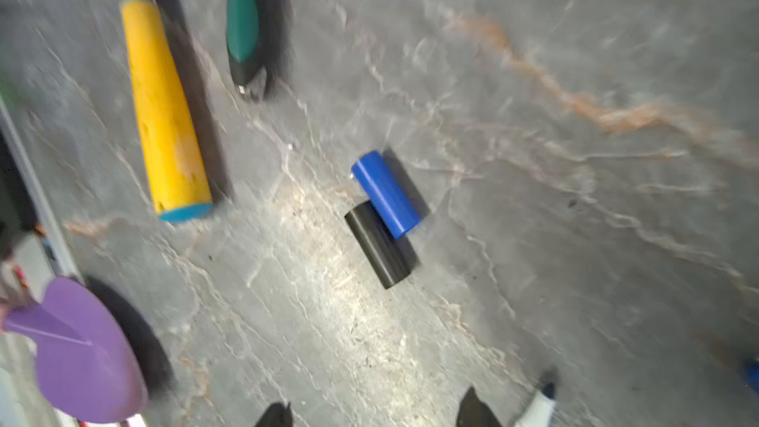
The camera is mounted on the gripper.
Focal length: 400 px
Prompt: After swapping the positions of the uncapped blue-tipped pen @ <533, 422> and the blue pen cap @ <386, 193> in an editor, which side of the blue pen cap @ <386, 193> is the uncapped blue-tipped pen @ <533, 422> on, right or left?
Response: left

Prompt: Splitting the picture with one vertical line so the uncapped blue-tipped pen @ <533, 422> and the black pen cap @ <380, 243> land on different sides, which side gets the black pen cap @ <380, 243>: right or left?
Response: left

